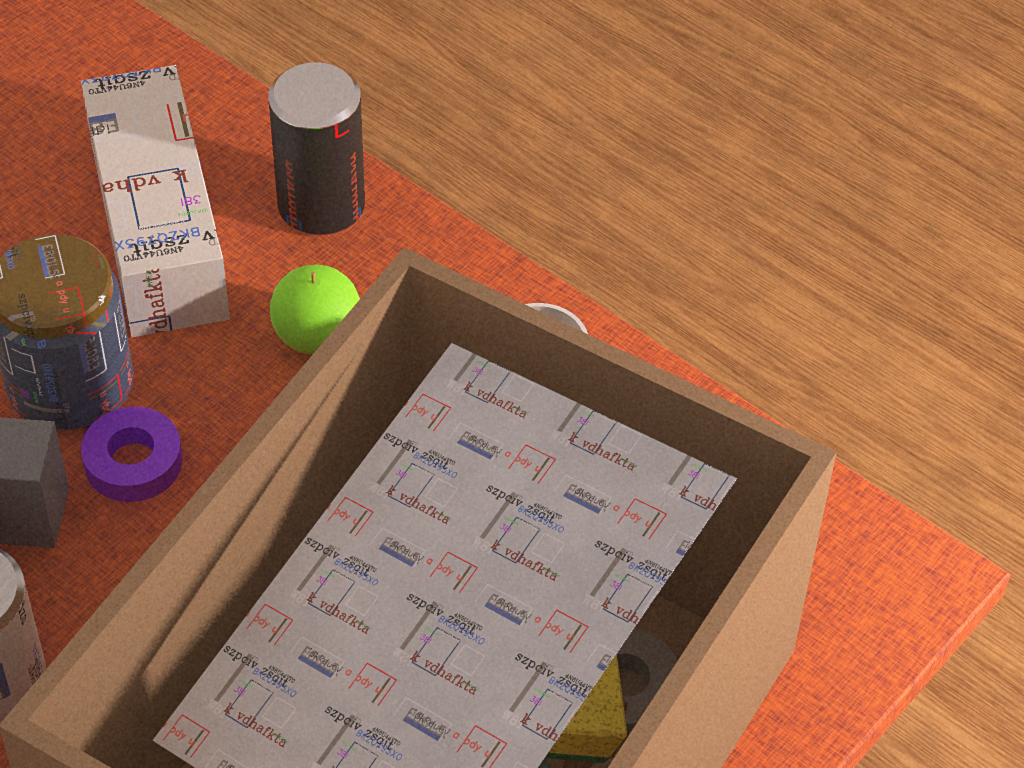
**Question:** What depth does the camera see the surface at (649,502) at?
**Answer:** That's 1.35 meters.

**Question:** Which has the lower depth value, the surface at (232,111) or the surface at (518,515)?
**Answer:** The surface at (518,515) is in front.

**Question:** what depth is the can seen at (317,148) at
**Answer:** Maybe 1.70 meters.

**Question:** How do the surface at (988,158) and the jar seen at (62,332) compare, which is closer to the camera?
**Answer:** Pretty sure it's the jar seen at (62,332).

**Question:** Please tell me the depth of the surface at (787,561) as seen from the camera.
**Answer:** Approximately 1.40 meters.

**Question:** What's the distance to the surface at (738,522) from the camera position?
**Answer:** 1.48 meters.

